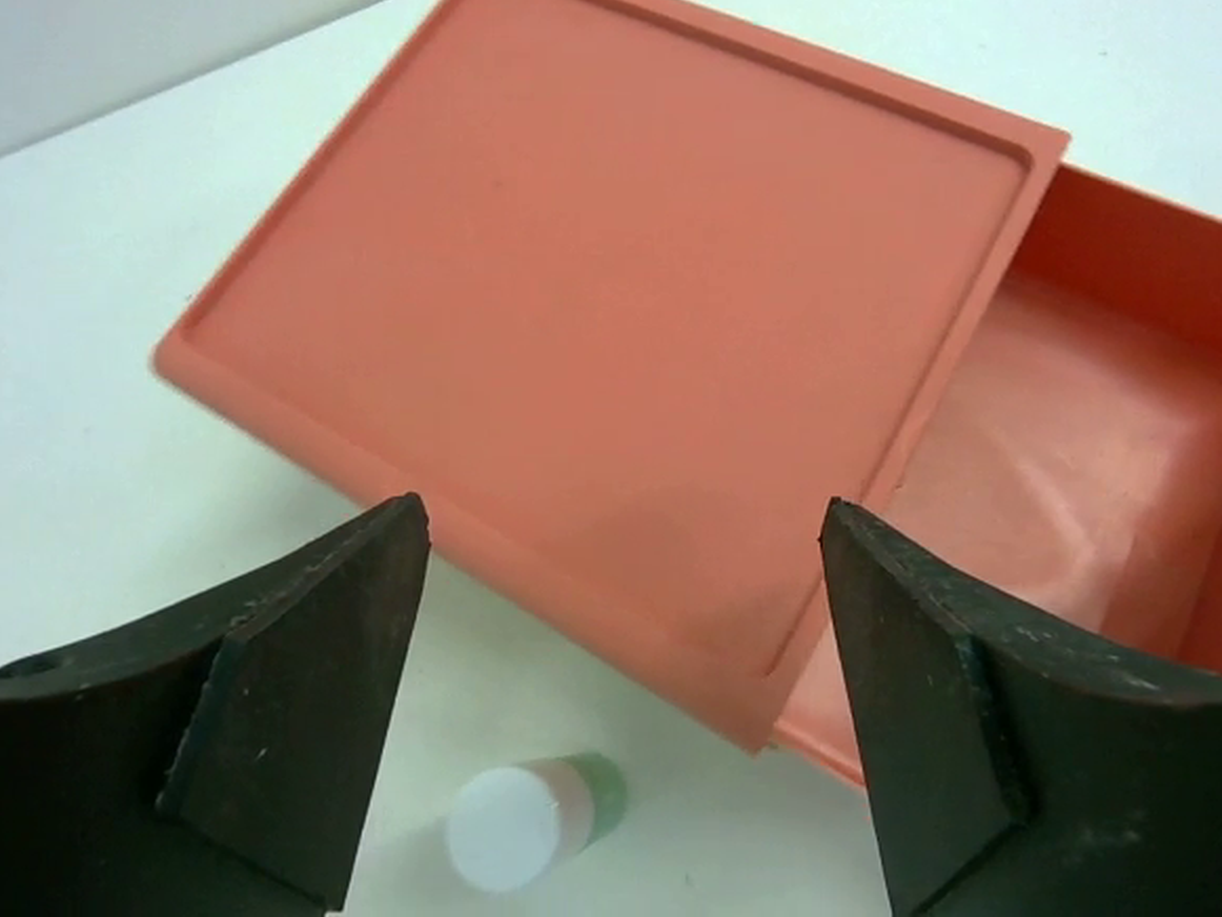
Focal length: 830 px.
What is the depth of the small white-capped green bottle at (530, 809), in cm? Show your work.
Real size ≈ 2.9 cm
Edges: (501, 766), (564, 861)
Size in the image = √((564 - 501)² + (861 - 766)²) = 114 px
Depth = focal length · real size / size in the image = 830 · 2.9 / 114 = 21.1 cm
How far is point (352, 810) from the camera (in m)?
0.115
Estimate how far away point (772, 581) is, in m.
0.196
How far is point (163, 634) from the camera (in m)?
0.086
